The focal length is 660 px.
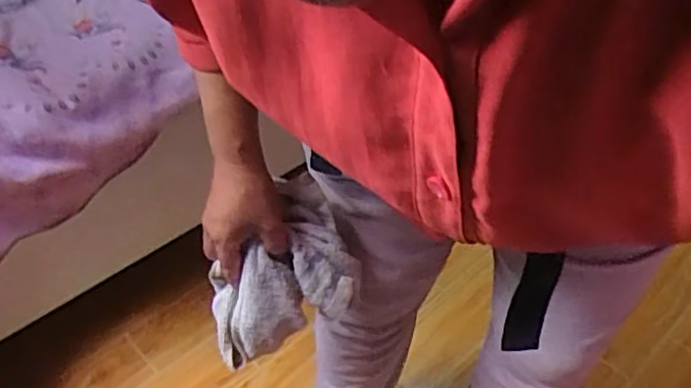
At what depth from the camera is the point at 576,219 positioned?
296mm

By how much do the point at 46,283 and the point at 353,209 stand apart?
0.61m

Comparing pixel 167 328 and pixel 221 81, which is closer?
pixel 221 81

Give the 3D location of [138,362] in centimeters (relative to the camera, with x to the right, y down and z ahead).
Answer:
(-37.2, 30.4, 118.9)

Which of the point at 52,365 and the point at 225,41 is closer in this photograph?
the point at 225,41

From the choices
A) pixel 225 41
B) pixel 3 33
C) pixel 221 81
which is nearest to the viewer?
pixel 225 41

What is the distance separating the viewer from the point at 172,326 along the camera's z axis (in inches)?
49.11

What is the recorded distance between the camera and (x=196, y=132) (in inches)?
51.98

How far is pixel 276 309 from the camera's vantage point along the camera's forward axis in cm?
63.3

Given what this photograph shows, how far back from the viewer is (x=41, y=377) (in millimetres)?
1252

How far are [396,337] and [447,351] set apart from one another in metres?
0.38

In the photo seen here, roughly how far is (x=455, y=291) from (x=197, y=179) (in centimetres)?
55.7

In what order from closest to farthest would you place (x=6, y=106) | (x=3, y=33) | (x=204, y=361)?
(x=6, y=106) → (x=3, y=33) → (x=204, y=361)

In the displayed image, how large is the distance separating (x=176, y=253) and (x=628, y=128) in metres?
1.21

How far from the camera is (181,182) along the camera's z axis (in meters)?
1.29

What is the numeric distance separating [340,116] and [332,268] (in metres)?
0.36

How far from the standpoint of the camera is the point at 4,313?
0.96 meters

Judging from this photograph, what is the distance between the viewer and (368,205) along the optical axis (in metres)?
0.68

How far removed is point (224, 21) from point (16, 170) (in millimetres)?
664

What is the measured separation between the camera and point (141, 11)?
1.07 meters

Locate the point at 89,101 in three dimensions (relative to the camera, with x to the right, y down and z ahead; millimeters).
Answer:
(-358, -129, 923)

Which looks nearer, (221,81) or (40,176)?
(221,81)

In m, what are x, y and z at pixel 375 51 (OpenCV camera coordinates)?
(0.012, -0.058, 0.267)
